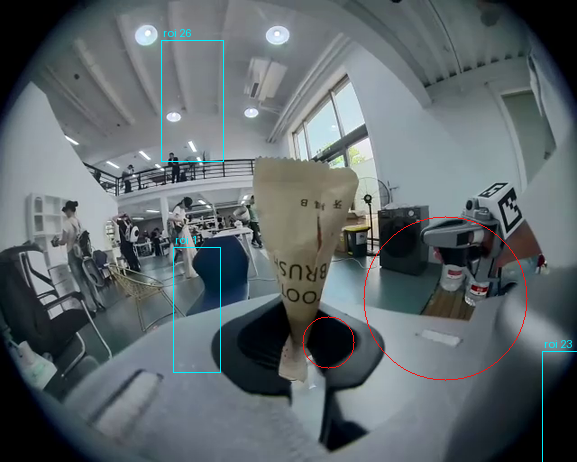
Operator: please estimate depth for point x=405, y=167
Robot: 1.76 meters
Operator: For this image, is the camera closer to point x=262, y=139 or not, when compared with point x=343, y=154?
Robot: no
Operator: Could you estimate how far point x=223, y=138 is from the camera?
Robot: 5.07 meters
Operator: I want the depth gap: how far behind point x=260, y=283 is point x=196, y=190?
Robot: 2.84 meters
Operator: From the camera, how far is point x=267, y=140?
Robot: 5.84 meters
